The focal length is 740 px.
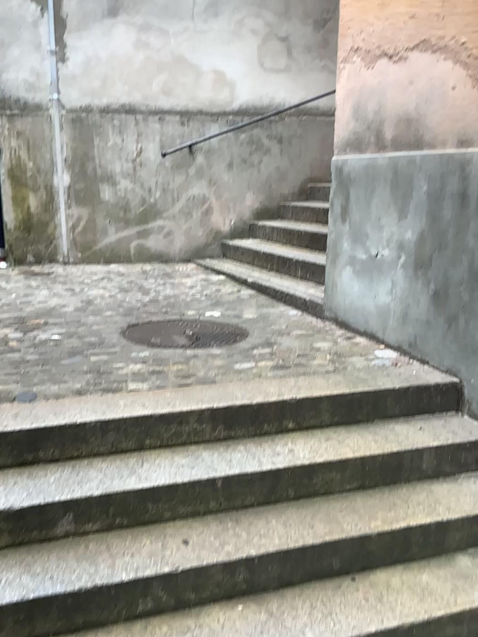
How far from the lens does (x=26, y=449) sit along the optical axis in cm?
272

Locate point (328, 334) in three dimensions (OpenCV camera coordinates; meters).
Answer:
(0.52, 0.10, 4.31)

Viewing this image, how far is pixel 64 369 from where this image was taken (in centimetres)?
349

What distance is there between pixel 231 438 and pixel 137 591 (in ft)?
2.70

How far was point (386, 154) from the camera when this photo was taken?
150 inches

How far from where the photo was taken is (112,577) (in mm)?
2282

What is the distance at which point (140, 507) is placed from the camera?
260 centimetres

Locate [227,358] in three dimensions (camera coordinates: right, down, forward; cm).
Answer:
(-6, 21, 372)

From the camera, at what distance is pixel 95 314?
185 inches

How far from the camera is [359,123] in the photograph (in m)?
4.05

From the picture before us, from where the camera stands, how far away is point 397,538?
8.73ft

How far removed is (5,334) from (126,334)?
690mm

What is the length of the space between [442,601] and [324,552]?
16.6 inches

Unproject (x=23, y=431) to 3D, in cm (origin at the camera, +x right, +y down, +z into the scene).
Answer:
(-81, 42, 273)

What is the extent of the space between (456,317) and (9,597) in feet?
7.32

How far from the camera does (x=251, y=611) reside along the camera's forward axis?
2383 mm

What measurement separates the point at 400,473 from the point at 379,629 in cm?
79

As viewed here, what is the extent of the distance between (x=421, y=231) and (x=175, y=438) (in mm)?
1577
